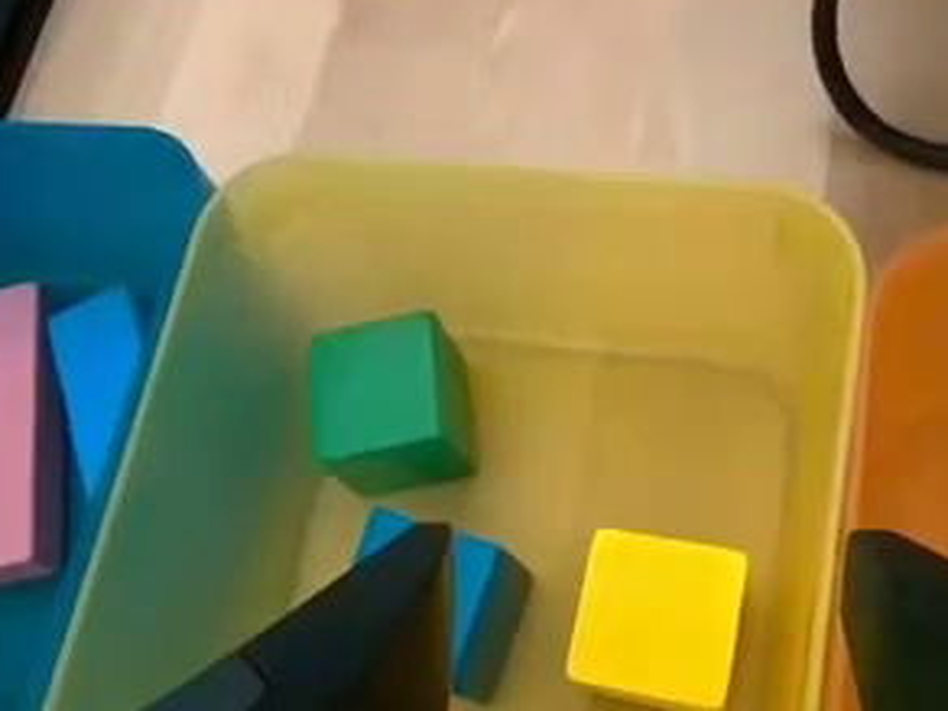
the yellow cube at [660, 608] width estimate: 2.9 cm
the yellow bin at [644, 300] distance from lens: 22.8 cm
